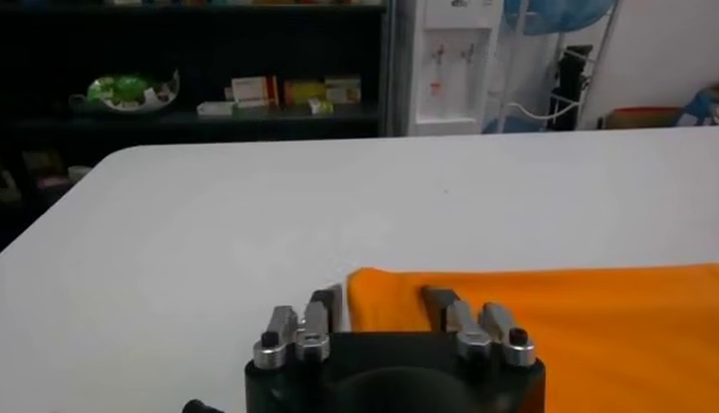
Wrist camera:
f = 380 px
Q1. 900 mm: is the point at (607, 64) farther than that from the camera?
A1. Yep.

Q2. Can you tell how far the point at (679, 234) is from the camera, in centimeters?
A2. 23.8

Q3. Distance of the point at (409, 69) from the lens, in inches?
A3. 53.9

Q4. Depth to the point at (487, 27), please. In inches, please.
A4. 50.4

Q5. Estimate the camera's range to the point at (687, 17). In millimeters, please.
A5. 1683

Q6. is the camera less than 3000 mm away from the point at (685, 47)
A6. Yep.

